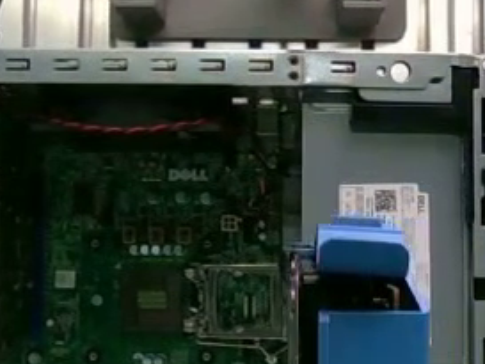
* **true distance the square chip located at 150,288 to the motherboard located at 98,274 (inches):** 1.4
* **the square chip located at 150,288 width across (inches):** 1.6
